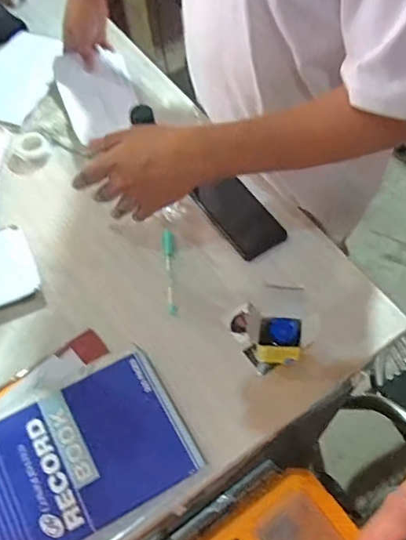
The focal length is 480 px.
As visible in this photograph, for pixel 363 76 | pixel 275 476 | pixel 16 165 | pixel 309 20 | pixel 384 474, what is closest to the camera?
pixel 363 76

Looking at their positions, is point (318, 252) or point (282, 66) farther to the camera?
point (318, 252)

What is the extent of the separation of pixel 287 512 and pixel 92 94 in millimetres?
733

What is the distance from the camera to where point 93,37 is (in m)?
0.896

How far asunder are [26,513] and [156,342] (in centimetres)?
25.1

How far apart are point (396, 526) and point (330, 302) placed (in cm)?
44.2

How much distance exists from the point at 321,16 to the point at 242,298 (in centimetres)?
33.7

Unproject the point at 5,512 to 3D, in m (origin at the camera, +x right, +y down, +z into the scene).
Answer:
(-0.214, 0.266, 0.503)

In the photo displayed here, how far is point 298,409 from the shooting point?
59.3 centimetres

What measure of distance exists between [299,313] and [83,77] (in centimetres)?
55.9

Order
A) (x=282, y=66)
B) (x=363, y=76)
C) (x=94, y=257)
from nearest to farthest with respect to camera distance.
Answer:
1. (x=363, y=76)
2. (x=282, y=66)
3. (x=94, y=257)

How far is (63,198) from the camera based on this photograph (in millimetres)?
771

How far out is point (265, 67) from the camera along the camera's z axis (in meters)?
0.582

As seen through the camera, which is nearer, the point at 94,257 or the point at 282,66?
the point at 282,66

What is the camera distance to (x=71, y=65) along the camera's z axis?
0.895m

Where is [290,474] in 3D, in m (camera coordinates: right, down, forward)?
(0.123, 0.289, 0.624)

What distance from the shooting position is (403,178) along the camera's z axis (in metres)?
1.823

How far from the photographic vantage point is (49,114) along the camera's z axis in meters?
0.864

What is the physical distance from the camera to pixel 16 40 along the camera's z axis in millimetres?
954

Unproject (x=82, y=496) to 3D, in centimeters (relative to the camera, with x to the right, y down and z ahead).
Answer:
(-13.3, 25.3, 50.8)

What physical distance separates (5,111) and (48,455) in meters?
0.655

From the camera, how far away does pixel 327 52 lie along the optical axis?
546 millimetres

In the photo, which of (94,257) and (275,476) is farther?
(94,257)
